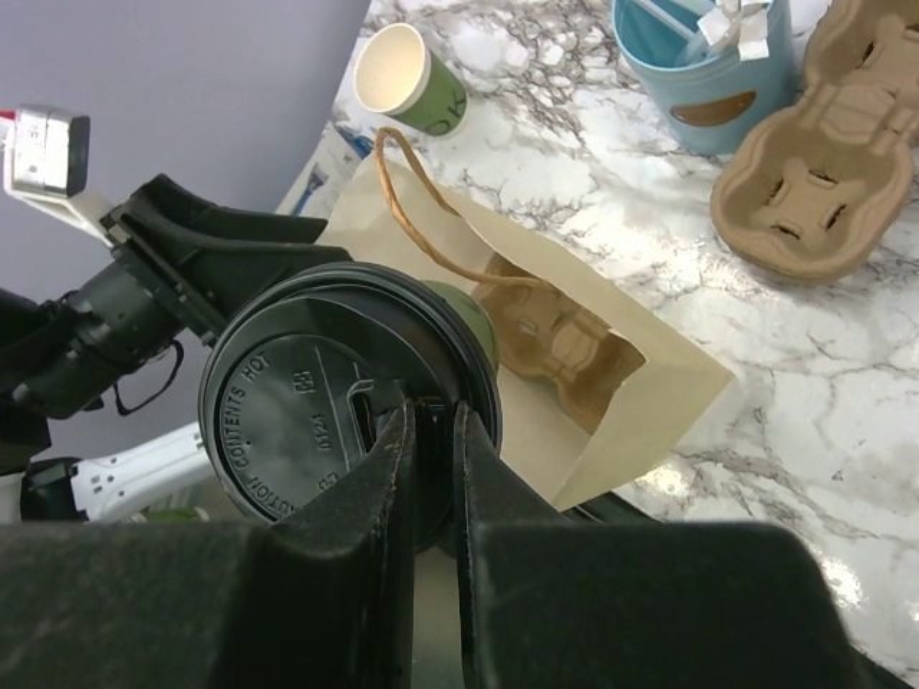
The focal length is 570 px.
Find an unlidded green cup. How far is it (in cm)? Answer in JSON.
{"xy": [404, 82], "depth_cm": 54.6}
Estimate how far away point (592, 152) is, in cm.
54.9
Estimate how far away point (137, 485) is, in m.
0.533
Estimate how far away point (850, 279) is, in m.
0.430
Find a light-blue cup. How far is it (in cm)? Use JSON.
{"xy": [715, 99], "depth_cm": 38.9}
